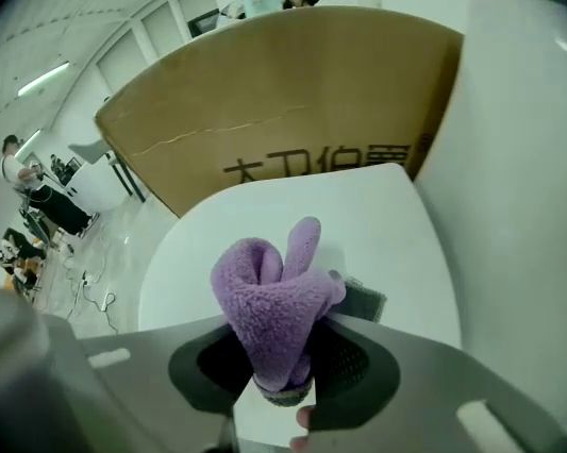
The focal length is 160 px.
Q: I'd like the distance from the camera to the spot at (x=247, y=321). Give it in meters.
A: 0.066 meters.
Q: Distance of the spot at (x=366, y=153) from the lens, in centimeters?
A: 24.5 centimeters.
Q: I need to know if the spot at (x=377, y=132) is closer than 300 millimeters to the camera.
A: Yes.
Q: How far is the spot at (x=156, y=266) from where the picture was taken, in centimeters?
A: 23.7 centimeters.
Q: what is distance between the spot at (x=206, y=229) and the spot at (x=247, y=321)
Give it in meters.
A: 0.230 meters.
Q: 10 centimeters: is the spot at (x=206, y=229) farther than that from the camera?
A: Yes.
